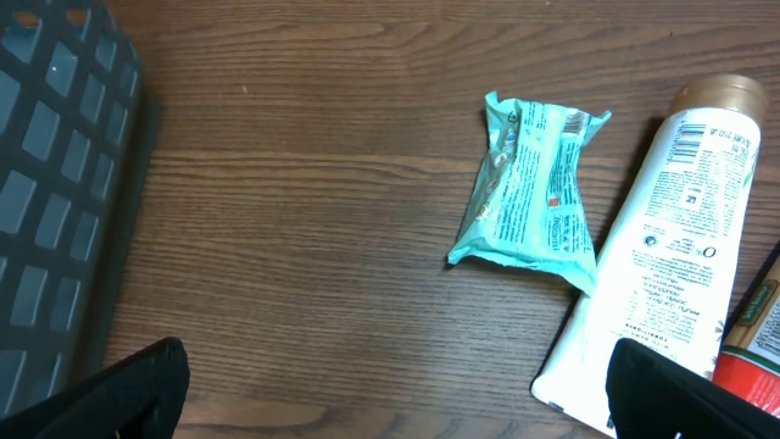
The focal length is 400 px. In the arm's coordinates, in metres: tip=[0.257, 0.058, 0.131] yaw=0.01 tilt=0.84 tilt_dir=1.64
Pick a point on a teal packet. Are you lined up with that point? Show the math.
Teal packet: pixel (524, 229)
Where the gripper would land, going straight down: (405, 372)
Error right in the picture ~ 0.067 m
Error up in the picture ~ 0.073 m
Picture right, in the arm's axes = (cos(yaw), sin(yaw)) = (cos(0.01), sin(0.01)) = (1.000, 0.010)
Picture up, in the arm's axes = (-sin(yaw), cos(yaw)) = (-0.010, 1.000)
Move = error right * picture right + error up * picture up = 0.067 * (1.000, 0.010) + 0.073 * (-0.010, 1.000) = (0.066, 0.074) m
Target = tip + move = (0.257, 0.058) + (0.066, 0.074) = (0.323, 0.132) m
Distance to move = sqrt(0.066**2 + 0.074**2) = 0.099 m
Lined up (within 0.02 m)? 0.099 >= 0.02, so no
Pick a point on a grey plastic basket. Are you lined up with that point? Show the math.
Grey plastic basket: pixel (68, 61)
Where the gripper would land, going straight down: (405, 372)
Error right in the picture ~ -0.167 m
Error up in the picture ~ 0.142 m
Picture right, in the arm's axes = (cos(yaw), sin(yaw)) = (cos(0.01), sin(0.01)) = (1.000, 0.010)
Picture up, in the arm's axes = (-sin(yaw), cos(yaw)) = (-0.010, 1.000)
Move = error right * picture right + error up * picture up = -0.167 * (1.000, 0.010) + 0.142 * (-0.010, 1.000) = (-0.168, 0.140) m
Target = tip + move = (0.257, 0.058) + (-0.168, 0.140) = (0.089, 0.198) m
Distance to move = sqrt((-0.168)**2 + 0.140**2) = 0.219 m
Lined up (within 0.02 m)? 0.219 >= 0.02, so no
